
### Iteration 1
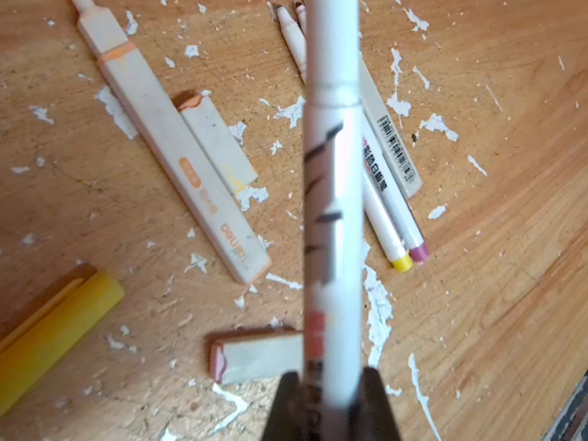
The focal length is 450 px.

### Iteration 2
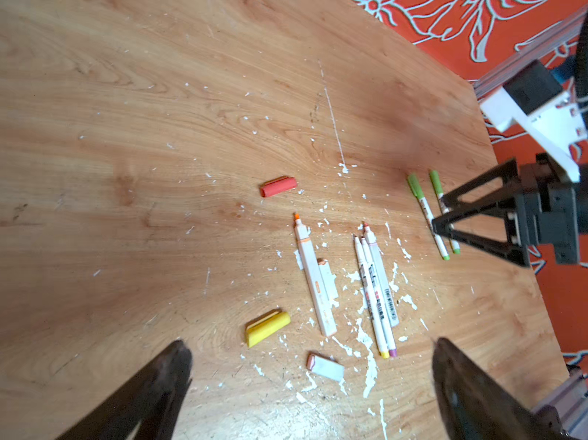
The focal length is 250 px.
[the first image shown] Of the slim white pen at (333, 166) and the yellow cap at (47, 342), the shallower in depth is the slim white pen.
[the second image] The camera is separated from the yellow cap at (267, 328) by 0.220m.
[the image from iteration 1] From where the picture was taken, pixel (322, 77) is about 0.069m away.
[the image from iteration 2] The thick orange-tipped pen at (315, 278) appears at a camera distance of 0.257m.
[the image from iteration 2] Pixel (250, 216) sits 0.251m from the camera.
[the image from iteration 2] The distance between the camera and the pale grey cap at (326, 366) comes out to 0.238m.
